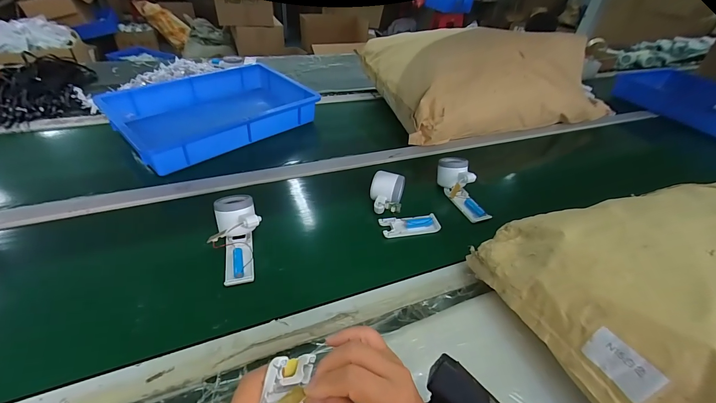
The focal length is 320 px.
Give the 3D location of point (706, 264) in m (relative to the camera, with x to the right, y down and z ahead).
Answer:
(0.338, 0.061, 0.307)

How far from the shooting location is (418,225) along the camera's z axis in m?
0.56

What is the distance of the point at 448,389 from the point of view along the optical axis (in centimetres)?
27.5

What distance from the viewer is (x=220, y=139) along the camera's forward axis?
68.2 centimetres

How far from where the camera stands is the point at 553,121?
2.934 feet

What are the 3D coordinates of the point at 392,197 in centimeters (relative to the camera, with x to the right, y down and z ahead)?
(6.3, -0.8, 57.9)

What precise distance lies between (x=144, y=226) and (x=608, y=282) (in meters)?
0.84

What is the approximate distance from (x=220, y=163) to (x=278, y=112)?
0.19 meters

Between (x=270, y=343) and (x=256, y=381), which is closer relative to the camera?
(x=256, y=381)

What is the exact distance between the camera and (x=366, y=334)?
299mm

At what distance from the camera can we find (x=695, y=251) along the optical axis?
0.32 metres

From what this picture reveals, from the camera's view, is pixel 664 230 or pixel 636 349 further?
pixel 664 230

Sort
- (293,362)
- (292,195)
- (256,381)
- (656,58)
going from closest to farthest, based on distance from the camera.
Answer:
1. (256,381)
2. (293,362)
3. (292,195)
4. (656,58)

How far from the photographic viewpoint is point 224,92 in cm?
88.7

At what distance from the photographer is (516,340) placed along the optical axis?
40.2cm

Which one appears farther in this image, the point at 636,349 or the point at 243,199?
the point at 243,199

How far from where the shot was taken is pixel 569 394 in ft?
1.18

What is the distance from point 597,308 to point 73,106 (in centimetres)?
113.7

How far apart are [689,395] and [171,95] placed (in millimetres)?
1012

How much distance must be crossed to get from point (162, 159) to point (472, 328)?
0.61 m

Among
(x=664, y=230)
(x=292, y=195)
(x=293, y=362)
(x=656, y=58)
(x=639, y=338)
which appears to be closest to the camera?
(x=293, y=362)

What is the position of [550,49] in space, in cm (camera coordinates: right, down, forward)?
(51.3, -40.5, 84.4)

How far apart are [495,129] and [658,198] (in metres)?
0.45
